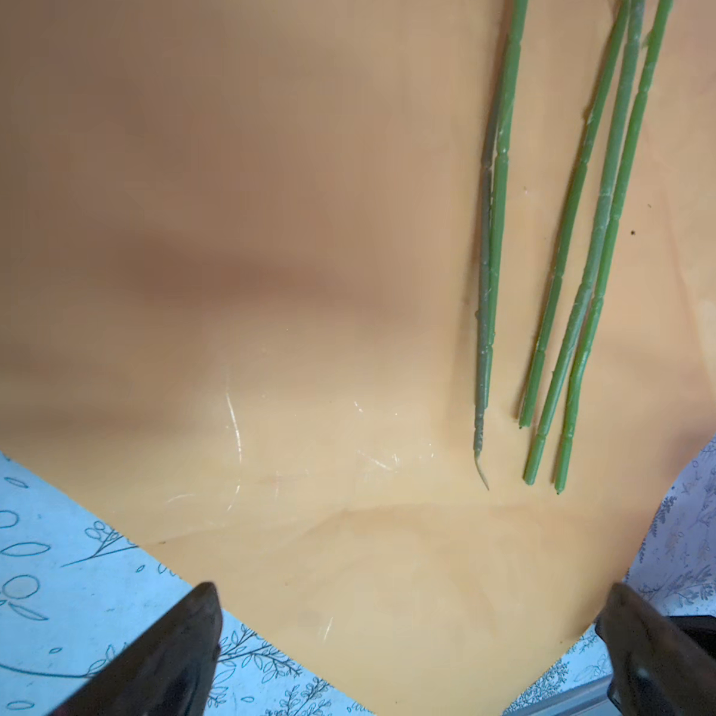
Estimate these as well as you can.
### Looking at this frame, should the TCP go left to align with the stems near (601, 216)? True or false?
false

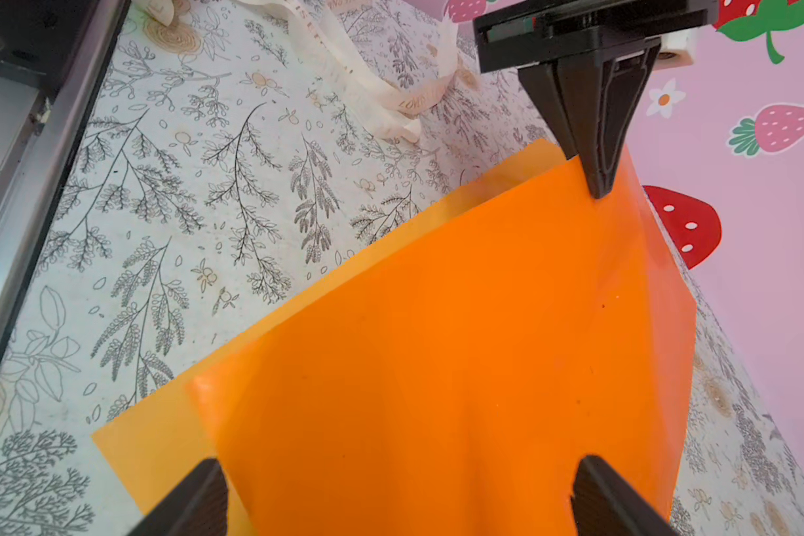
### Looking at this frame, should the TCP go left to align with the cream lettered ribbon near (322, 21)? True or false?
true

